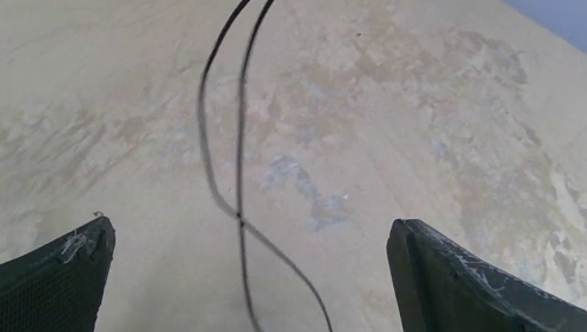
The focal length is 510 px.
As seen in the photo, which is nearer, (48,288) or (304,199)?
(48,288)

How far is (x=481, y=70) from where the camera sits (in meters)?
0.441

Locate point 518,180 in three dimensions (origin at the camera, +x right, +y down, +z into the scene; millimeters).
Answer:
(164, 10, 375)

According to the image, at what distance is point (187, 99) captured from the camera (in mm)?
320

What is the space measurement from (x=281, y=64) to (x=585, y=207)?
0.815 ft

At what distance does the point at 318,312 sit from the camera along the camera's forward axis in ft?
0.883

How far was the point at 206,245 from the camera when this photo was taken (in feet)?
0.884

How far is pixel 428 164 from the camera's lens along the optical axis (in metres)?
0.355

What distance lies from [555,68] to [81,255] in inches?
18.87

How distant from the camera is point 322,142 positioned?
1.103 ft

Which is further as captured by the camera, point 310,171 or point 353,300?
point 310,171

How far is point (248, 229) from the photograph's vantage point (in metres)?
0.283

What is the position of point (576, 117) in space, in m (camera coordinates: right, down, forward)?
(0.249, -0.043, 0.448)

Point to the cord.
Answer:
[241,93]

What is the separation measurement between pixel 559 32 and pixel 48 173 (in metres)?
0.528

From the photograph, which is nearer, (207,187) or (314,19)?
(207,187)

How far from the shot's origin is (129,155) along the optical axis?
285 millimetres

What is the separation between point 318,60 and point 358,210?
0.127m
